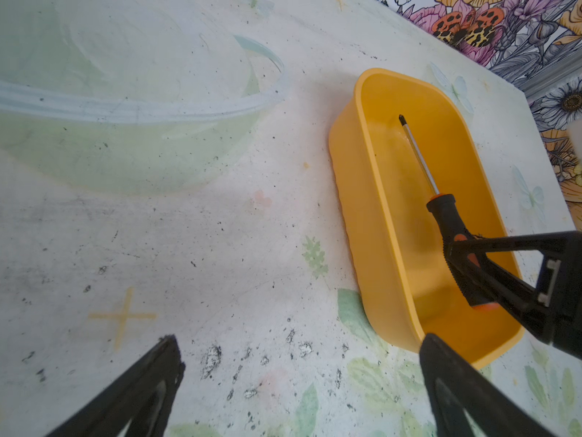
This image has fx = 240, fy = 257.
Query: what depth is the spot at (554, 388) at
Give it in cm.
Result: It's about 31.7 cm away.
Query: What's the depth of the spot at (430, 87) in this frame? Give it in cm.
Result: Somewhere near 26.1 cm.
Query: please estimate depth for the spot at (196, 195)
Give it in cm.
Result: Roughly 19.5 cm.
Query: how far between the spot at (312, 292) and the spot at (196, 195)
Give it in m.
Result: I'd say 0.121 m.
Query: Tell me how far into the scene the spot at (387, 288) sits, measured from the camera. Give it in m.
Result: That's 0.194 m.
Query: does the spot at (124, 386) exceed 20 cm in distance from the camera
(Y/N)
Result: N
